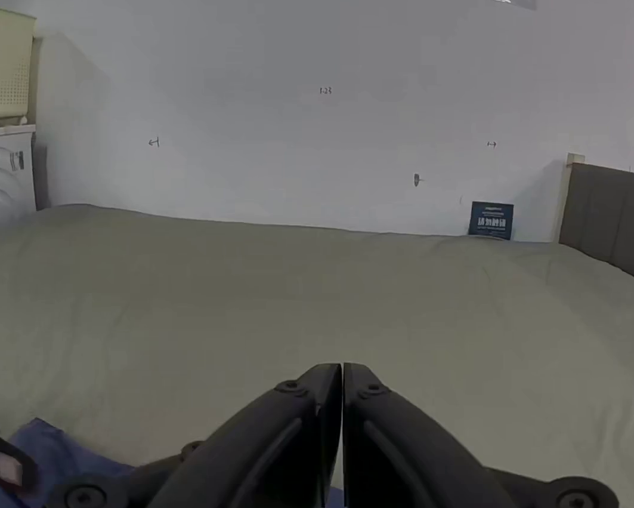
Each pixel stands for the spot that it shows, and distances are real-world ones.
- est. distance pixel x=155, y=11 to pixel x=175, y=122: 458 millimeters.
- est. distance pixel x=333, y=22 to pixel x=447, y=182: 682 millimeters.
- est. distance pixel x=462, y=271 to pixel x=305, y=413: 784 millimeters.
